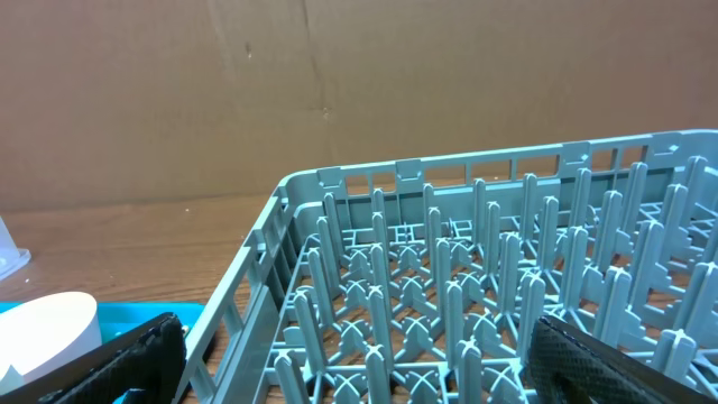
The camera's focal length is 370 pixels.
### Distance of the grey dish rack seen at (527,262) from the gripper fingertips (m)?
0.320 metres

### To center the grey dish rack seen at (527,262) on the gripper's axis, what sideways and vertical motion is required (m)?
0.170 metres right and 0.136 metres down

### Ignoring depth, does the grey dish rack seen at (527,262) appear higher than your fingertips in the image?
yes

